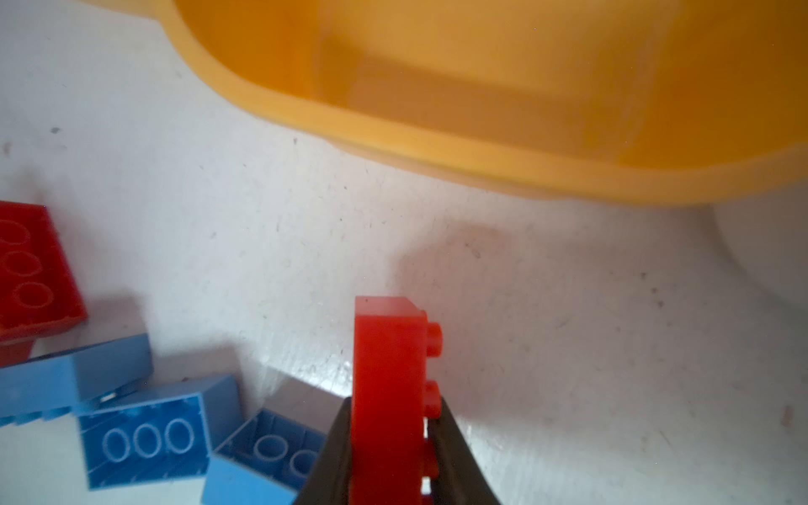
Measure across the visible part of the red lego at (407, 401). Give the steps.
Physical span ≈ 2.4 cm
Edge pixels: (352, 400), (440, 402)
Span in pixels = √((440 − 352)² + (402 − 400)²) = 88 px
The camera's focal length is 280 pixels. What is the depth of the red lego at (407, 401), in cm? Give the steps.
Distance = focal length × physical span / span in pixels = 280 × 2.4 / 88 = 7.6 cm
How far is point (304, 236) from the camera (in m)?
0.130
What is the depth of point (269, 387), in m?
0.133
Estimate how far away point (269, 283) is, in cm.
13.3
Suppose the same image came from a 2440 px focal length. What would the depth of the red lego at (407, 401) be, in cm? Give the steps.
Distance = focal length × physical span / span in pixels = 2440 × 2.4 / 88 = 66.5 cm
